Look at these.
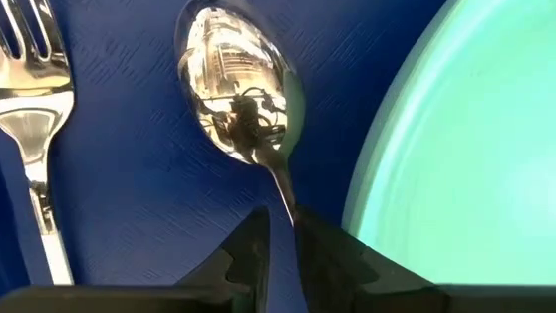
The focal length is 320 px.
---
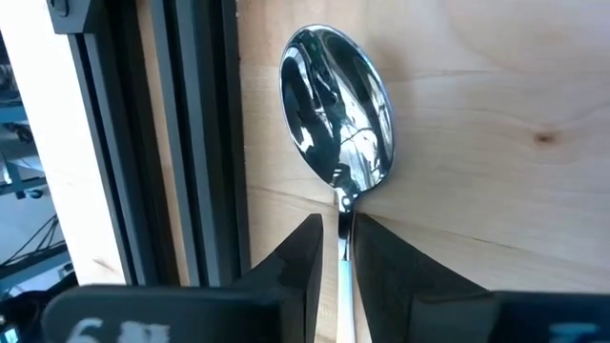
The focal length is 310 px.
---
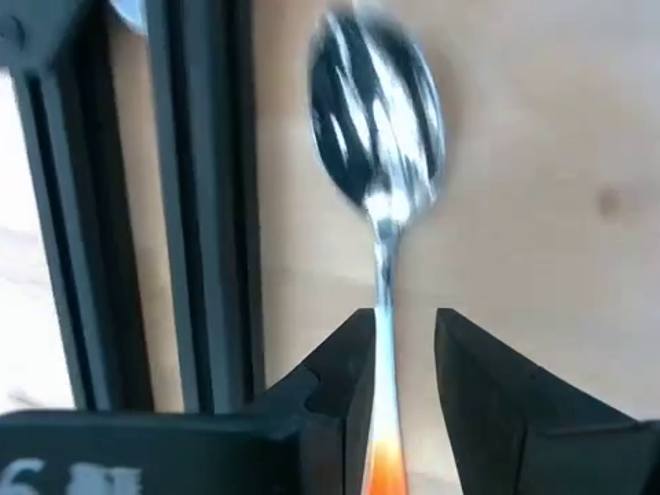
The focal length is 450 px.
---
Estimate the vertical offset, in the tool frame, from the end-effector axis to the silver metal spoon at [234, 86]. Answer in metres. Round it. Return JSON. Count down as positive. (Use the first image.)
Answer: {"down_m": -0.04}
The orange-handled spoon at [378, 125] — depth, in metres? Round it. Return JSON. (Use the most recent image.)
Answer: {"estimate_m": 0.11}
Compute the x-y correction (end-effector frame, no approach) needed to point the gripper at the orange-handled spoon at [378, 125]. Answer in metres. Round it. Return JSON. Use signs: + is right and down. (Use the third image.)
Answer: {"right_m": -0.01, "down_m": -0.05}
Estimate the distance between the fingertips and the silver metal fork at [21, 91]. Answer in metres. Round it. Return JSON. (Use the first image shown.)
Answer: {"estimate_m": 0.09}
